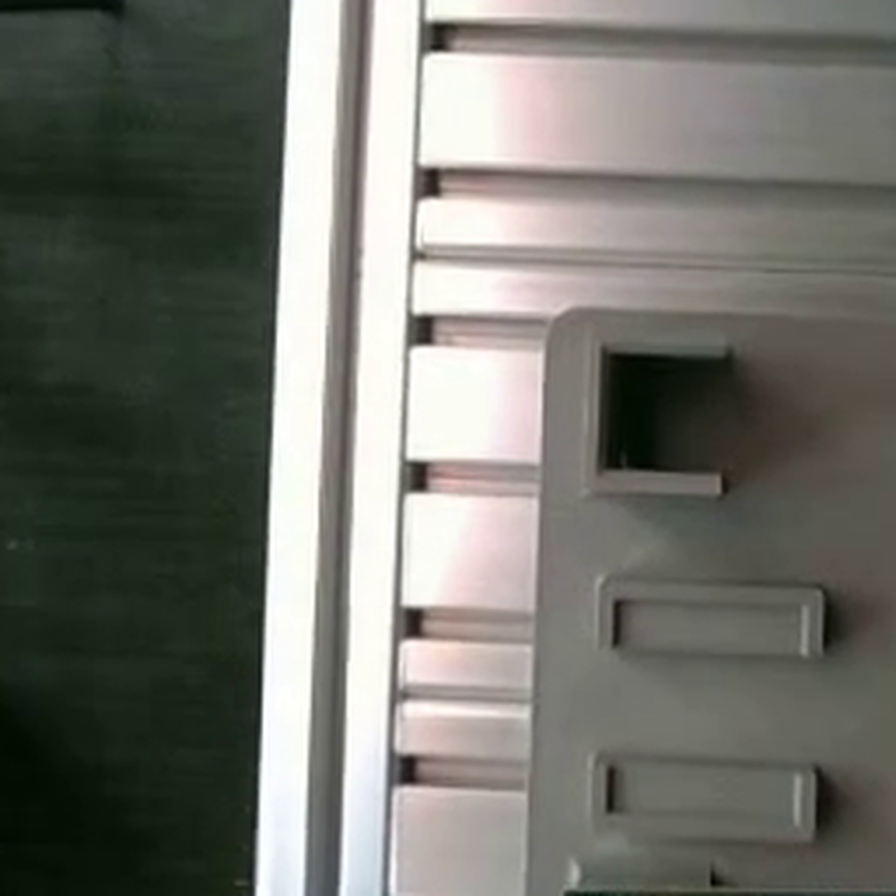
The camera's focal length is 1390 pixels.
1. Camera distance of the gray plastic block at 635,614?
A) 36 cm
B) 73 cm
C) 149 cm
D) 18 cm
A)
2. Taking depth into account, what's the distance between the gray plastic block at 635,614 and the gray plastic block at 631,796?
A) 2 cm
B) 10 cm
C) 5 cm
C)
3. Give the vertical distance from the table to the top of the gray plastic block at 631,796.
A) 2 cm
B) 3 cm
A)
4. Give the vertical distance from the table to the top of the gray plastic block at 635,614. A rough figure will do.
2 cm
